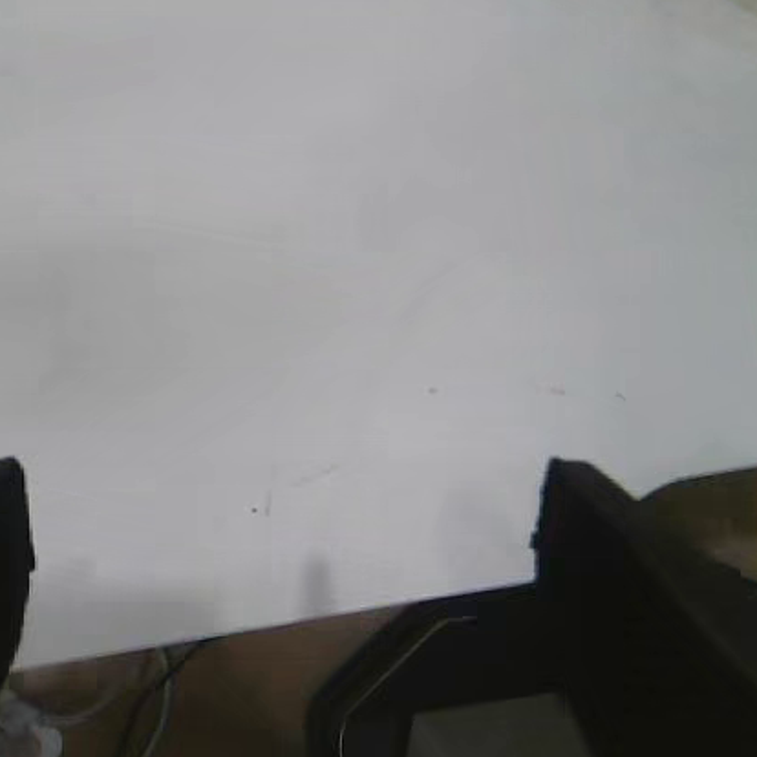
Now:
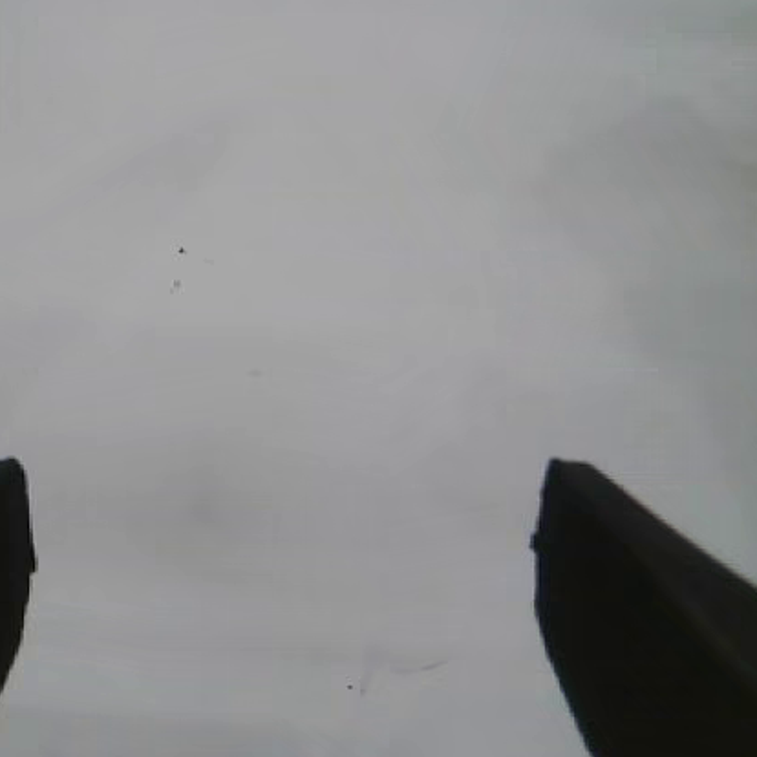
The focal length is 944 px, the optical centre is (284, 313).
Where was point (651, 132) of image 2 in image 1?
out of view
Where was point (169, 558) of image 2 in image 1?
[40, 426]
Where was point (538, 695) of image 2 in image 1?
[444, 477]
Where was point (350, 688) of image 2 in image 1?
[256, 514]
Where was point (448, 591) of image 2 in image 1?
[340, 393]
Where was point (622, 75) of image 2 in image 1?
out of view
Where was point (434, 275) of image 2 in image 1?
[270, 36]
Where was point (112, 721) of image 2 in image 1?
hidden
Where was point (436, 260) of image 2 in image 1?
[269, 18]
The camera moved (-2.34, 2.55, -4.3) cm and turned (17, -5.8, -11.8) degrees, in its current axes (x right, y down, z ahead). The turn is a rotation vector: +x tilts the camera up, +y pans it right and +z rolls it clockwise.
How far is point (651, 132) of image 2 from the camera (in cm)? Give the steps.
Same point in image 1: out of view, so can't triangulate
Depth ≈ 46.7 cm
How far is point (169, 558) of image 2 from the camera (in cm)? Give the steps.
Same point in image 1: (40, 426)
Lens distortion: small
With the camera's turn undone = (40, 426) rotated by (-17, 5.8, 11.8) degrees = (77, 674)
Parallax in y = 674 − 558 = 116 px
Pixels from centre = 674 − 313 = 361 px
Depth = (focal length × move down − pixels from centre × move ahead) / parallax = (944 × 2.55 − 361 × (-4.3)) / 116 = (2407.2 − (-1552.3)) / 116 = 3959.5 / 116 = 34.1 cm
